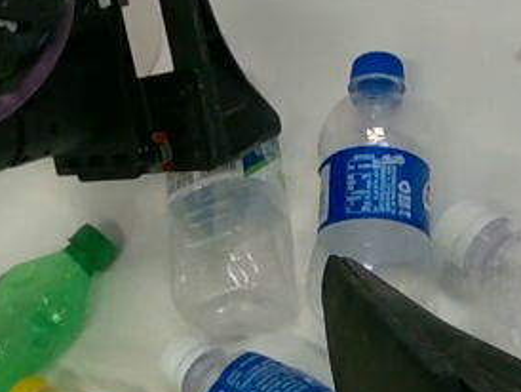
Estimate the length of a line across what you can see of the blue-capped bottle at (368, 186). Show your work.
Real size ~ 5.3 cm
Opposite edges: (322, 186), (430, 186)
Apparent size = 430 - 322 = 108 px
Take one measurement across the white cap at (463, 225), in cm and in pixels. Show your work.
Real size ~ 2.9 cm
Opposite edges: (441, 251), (483, 204)
Apparent size = sqrt((483 - 441)**2 + (251 - 204)**2) = 63 px
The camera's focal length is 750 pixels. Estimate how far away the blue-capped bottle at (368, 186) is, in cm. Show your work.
Distance from the camera = focal length * real size / apparent size = 750 * 5.3 / 108 = 36.8 cm
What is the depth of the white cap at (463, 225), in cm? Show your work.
Distance from the camera = focal length * real size / apparent size = 750 * 2.9 / 63 = 34.5 cm
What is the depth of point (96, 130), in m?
0.368
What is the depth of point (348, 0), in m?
0.507
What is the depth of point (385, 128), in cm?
39.4
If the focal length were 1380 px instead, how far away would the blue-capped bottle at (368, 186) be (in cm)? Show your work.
Distance from the camera = focal length * real size / apparent size = 1380 * 5.3 / 108 = 67.7 cm
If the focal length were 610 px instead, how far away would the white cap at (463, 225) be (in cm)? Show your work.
Distance from the camera = focal length * real size / apparent size = 610 * 2.9 / 63 = 28.1 cm
